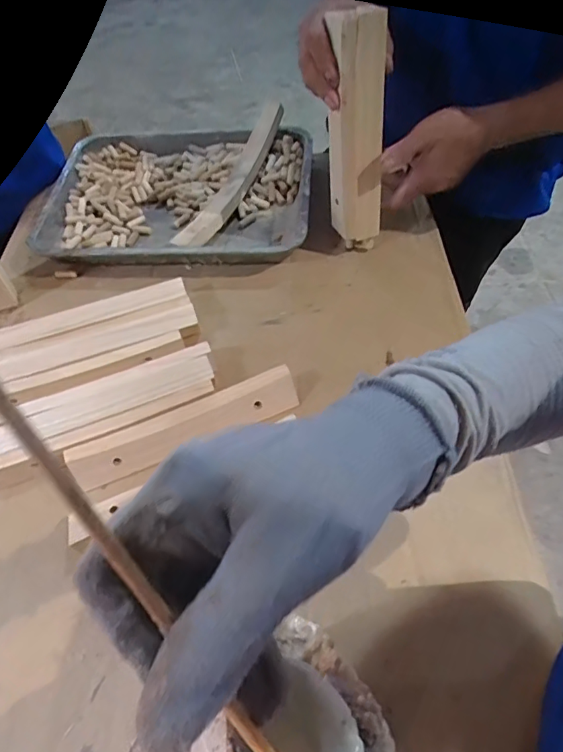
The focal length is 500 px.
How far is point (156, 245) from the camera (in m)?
0.75
